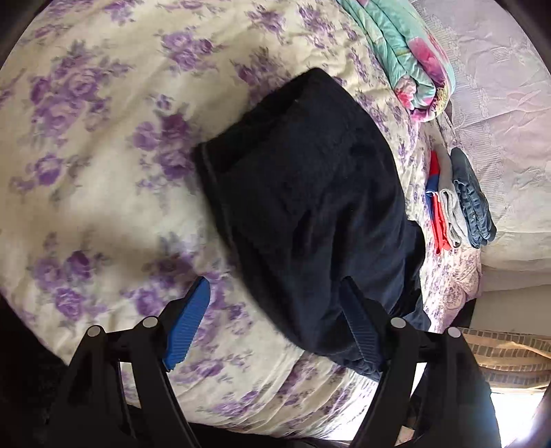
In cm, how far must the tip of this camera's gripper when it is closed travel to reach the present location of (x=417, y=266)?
29.6

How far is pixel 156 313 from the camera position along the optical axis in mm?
103

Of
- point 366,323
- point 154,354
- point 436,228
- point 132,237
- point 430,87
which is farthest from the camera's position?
point 436,228

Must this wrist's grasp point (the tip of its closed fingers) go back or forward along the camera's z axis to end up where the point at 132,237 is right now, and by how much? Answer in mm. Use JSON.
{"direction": "back", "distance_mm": 34}

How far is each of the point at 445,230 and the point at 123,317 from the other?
2.030 feet

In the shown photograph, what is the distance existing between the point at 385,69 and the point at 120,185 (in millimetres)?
453

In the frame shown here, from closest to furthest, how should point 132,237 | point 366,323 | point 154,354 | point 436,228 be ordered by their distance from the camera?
point 154,354 < point 366,323 < point 132,237 < point 436,228

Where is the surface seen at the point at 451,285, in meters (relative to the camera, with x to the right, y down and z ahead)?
(0.876, 0.292, 0.737)

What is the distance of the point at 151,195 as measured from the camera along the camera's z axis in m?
0.10

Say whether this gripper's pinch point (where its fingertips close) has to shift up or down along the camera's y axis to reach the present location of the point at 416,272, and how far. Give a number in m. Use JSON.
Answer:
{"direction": "down", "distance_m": 0.045}

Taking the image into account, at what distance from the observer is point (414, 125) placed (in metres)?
0.32

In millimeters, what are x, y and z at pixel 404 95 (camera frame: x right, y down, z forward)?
(255, -256, 294)

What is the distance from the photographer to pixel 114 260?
0.09 metres

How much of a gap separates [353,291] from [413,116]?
1.349 ft

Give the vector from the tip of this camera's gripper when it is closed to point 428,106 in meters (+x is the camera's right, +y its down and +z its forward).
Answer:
(0.302, -0.269, 0.149)

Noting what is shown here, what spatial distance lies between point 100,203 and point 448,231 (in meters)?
0.64

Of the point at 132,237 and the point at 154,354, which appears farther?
the point at 132,237

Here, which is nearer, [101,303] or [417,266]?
[101,303]

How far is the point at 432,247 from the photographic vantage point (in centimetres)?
40.6

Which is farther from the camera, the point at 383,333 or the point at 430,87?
the point at 430,87

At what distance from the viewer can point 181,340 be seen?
2.78 inches

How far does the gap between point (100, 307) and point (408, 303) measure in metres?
0.41

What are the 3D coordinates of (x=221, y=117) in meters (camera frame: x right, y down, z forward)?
(-0.035, -0.073, 0.127)

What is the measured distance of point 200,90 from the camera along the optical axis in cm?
11.6

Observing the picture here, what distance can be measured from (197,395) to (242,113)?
0.22 meters

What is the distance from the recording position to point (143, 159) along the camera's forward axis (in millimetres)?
98

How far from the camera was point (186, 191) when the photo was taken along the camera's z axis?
0.12 m
